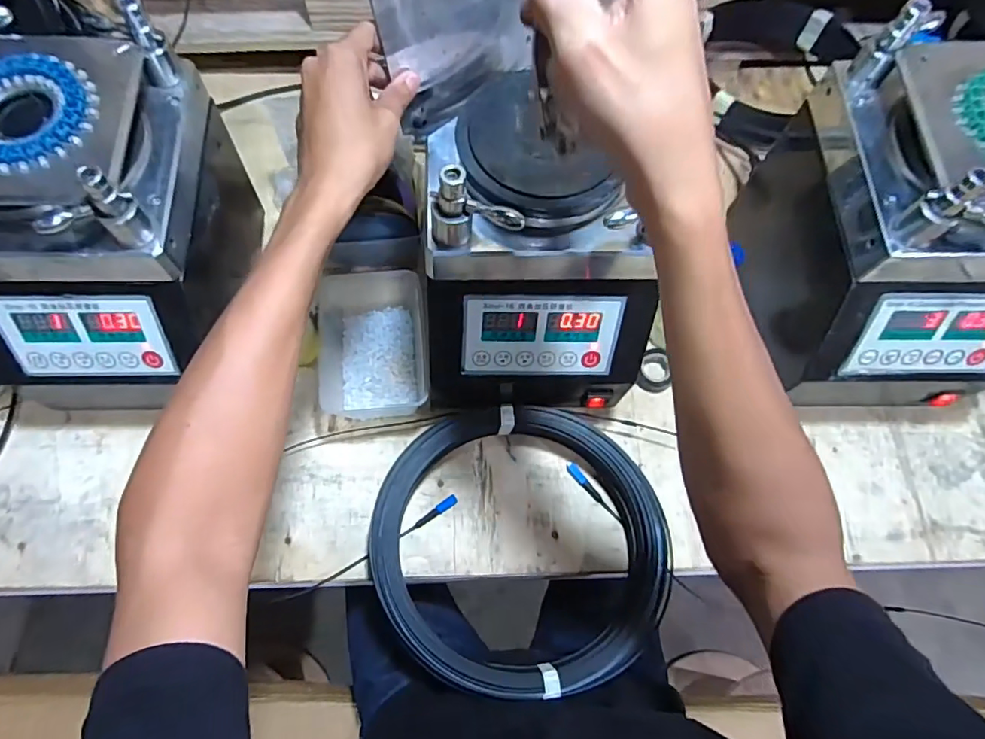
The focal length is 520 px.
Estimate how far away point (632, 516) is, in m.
0.542
